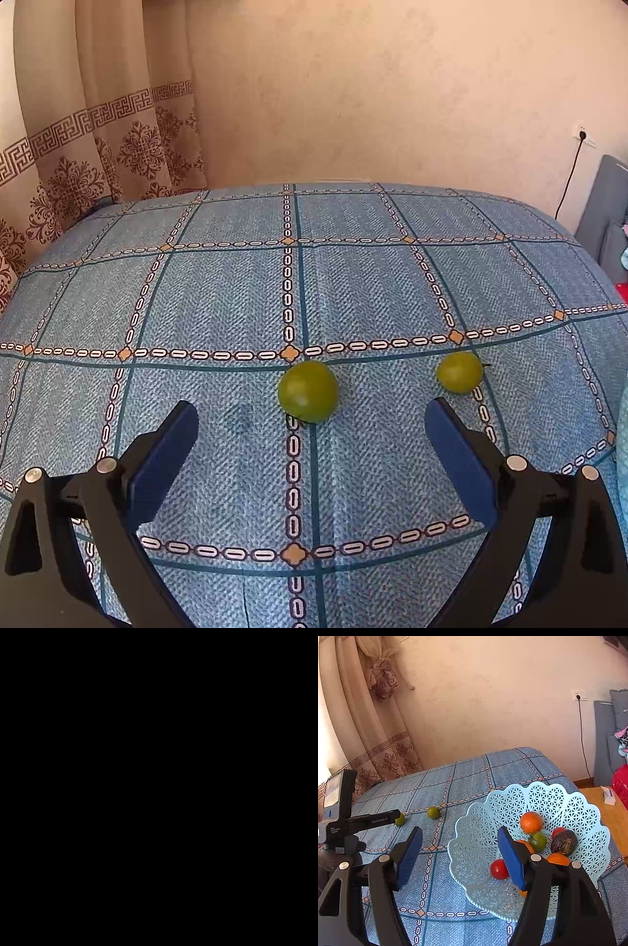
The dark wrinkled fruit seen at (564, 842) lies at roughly 15.7 cm from the camera.
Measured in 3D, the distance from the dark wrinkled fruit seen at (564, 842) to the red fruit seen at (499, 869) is 9.4 cm.
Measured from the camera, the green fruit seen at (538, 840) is 18.1 cm away.
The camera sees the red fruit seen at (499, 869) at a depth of 16.7 cm.
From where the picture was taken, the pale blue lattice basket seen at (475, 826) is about 22.8 cm away.
